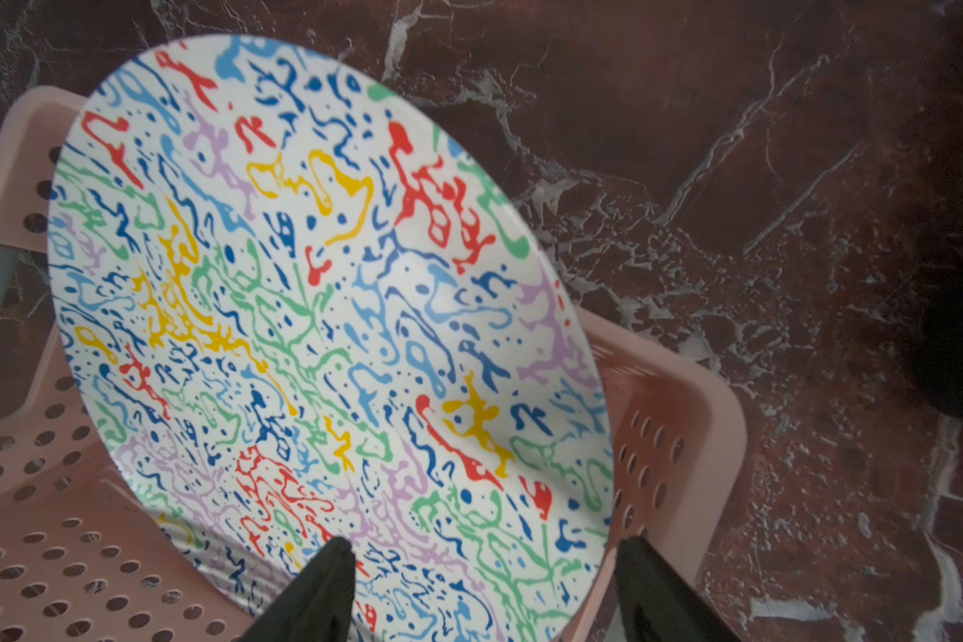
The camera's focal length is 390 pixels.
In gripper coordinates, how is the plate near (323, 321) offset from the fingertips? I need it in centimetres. That's 5.7 centimeters to the left, 3.2 centimeters up and 6.0 centimeters forward.
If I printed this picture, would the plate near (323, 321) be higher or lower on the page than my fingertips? The plate near (323, 321) is higher in the picture.
